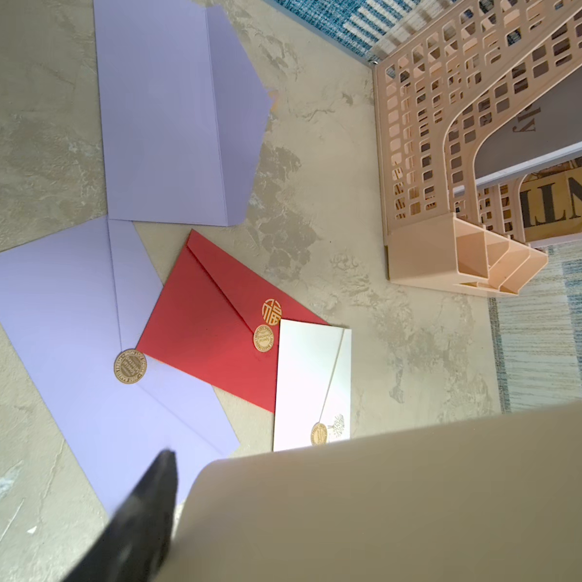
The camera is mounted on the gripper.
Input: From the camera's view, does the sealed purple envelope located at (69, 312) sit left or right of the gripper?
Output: left
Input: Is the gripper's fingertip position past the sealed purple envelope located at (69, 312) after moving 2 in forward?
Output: no
